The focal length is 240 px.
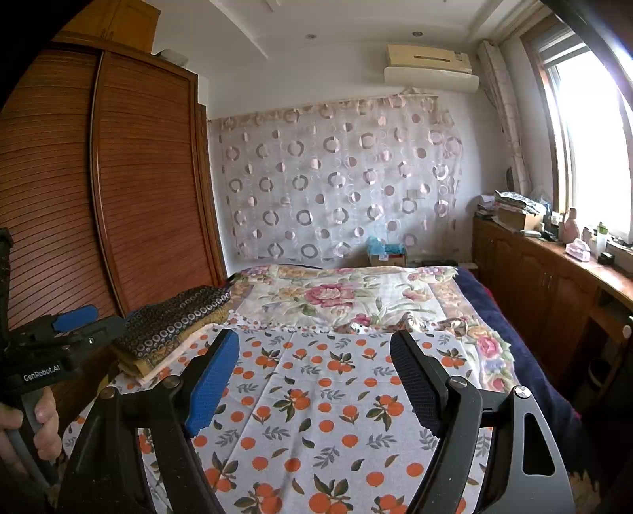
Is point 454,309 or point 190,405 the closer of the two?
point 190,405

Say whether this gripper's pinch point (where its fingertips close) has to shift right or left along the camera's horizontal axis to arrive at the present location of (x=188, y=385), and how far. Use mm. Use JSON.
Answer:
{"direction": "left", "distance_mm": 47}

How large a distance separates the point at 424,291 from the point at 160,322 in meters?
1.098

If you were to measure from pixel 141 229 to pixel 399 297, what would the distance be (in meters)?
1.189

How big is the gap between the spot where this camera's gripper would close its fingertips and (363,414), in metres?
0.220

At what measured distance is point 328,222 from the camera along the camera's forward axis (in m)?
2.077

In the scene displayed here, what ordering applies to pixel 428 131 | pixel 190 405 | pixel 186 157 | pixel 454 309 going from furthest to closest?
pixel 428 131, pixel 186 157, pixel 454 309, pixel 190 405

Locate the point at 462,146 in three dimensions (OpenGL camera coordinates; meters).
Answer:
(1.229, 1.049, -1.631)

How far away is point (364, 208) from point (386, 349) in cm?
173.6

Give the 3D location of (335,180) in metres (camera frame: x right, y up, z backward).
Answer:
(0.154, 0.747, -1.947)

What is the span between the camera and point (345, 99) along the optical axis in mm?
1689

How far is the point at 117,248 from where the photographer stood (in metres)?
0.709

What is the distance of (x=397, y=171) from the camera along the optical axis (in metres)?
1.826

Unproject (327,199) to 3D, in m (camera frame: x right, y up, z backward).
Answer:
(0.093, 0.598, -2.014)

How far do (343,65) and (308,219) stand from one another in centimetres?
145.7

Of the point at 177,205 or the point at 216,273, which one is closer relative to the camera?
the point at 177,205

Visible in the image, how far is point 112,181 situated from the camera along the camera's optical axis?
0.652 metres

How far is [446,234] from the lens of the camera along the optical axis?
1.909 meters

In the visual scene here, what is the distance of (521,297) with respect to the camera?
3.812ft

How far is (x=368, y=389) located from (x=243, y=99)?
2.448m

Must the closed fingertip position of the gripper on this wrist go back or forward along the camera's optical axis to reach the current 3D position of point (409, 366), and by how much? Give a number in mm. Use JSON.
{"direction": "back", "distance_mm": 34}

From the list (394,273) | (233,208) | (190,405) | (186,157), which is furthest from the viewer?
(233,208)

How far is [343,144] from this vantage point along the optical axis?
1831 mm

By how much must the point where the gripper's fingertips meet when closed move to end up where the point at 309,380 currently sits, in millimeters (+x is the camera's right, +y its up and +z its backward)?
(-11, -131, -224)

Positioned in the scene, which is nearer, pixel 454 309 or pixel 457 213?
pixel 454 309

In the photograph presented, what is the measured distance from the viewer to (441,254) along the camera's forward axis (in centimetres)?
197.2

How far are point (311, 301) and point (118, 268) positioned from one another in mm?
863
